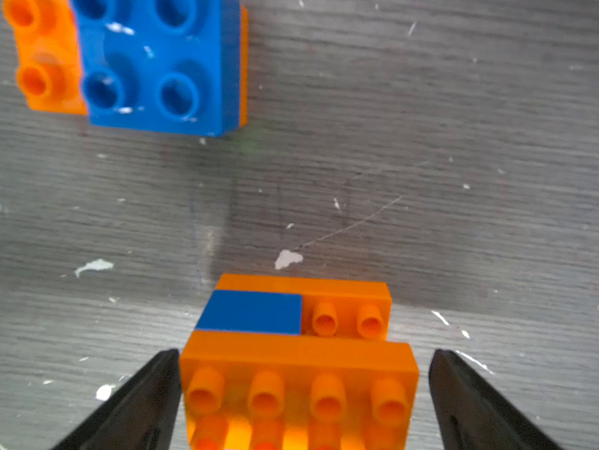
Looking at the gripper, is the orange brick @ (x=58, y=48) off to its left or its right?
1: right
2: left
2
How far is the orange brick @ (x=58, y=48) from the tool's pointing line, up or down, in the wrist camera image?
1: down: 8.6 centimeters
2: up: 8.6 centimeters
2
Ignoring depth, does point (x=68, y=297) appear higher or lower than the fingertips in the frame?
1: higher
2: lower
1
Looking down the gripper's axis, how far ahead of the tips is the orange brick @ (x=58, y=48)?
2.4 centimeters
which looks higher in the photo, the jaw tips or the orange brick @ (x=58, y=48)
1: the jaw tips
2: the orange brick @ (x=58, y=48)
2
